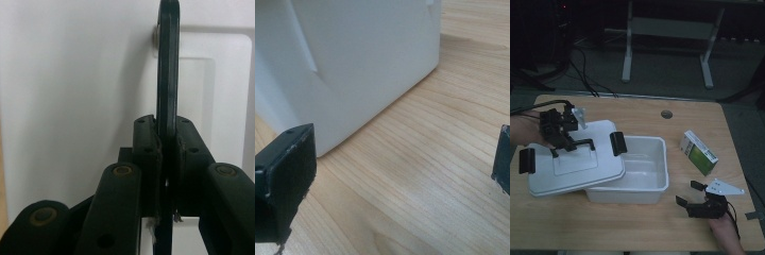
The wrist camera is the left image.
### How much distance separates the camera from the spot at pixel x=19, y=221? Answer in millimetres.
57mm

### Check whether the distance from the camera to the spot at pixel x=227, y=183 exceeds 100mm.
no

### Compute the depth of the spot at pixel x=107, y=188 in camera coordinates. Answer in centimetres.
6.6cm

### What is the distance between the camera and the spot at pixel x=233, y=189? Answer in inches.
2.5in

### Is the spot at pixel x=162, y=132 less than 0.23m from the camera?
yes

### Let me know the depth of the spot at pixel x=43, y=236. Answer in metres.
0.052m

